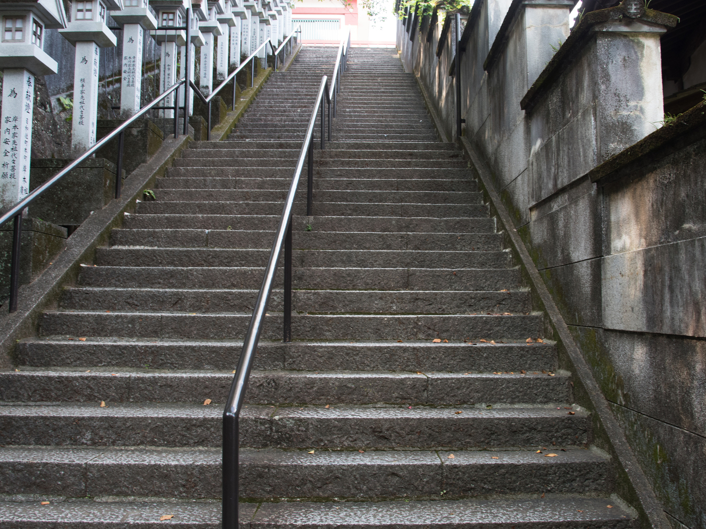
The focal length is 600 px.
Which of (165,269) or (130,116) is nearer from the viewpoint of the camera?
(165,269)

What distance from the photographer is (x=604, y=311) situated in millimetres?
2916

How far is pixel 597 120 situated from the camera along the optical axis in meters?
2.92

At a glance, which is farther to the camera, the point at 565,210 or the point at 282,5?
the point at 282,5

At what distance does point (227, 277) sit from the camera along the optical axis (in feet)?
13.9

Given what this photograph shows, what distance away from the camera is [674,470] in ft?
7.59

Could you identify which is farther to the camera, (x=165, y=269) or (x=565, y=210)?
(x=165, y=269)

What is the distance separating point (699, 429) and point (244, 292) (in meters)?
2.73

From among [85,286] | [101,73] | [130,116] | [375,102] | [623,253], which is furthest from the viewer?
[375,102]

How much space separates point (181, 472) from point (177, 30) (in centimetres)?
641

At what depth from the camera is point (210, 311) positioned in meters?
3.97

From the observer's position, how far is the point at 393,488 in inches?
105

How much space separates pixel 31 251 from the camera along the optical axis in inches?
157

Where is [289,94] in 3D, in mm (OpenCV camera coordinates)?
(-1181, -3184, 11108)

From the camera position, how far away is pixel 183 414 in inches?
119

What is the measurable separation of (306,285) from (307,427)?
140cm

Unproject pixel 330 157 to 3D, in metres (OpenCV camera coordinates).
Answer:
(-0.25, -1.19, 6.58)

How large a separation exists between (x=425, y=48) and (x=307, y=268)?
8977mm

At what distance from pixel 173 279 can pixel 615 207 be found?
2949 mm

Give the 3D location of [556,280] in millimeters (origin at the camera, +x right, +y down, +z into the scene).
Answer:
(1256, 97, 3615)

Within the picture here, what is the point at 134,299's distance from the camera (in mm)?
4024

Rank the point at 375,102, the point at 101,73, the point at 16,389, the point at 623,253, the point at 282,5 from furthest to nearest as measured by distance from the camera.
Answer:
the point at 282,5 → the point at 375,102 → the point at 101,73 → the point at 16,389 → the point at 623,253

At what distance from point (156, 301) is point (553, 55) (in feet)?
10.1
